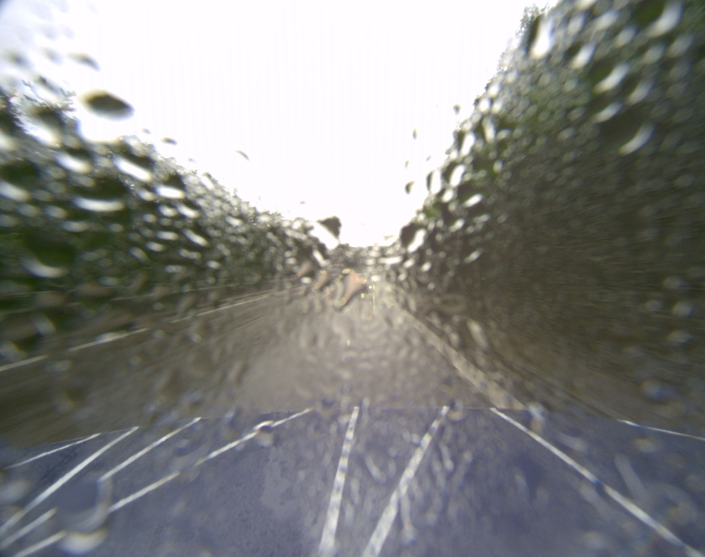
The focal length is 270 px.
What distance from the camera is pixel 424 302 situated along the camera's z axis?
12067mm

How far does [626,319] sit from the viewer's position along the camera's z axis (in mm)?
3201

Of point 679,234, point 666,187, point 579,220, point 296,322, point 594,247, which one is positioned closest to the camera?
point 679,234

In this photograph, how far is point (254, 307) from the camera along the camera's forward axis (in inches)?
522

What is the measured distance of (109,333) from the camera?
774cm

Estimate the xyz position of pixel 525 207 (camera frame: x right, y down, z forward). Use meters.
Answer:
(3.94, -1.61, 5.94)

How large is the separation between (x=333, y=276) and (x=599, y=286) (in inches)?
1234

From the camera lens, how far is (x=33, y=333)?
6612 millimetres

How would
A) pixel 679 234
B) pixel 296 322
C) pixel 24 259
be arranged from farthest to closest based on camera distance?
pixel 24 259
pixel 296 322
pixel 679 234

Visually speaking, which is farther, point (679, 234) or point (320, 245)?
point (320, 245)

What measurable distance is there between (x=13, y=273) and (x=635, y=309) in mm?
19733

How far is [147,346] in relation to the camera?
662cm

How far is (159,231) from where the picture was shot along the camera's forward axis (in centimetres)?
3410

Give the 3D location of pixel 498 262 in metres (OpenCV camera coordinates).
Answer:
(3.65, -0.41, 6.58)

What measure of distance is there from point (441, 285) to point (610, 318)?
7.37 metres

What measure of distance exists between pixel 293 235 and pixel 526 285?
57.6 metres

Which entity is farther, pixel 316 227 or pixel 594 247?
pixel 316 227

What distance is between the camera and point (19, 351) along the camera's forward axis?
20.1ft

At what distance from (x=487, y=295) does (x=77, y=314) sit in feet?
36.8

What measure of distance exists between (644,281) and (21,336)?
11826 millimetres

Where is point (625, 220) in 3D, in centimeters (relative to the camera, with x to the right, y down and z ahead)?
(371, -78, 352)

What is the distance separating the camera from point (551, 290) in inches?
179

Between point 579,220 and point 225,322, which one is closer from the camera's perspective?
point 579,220
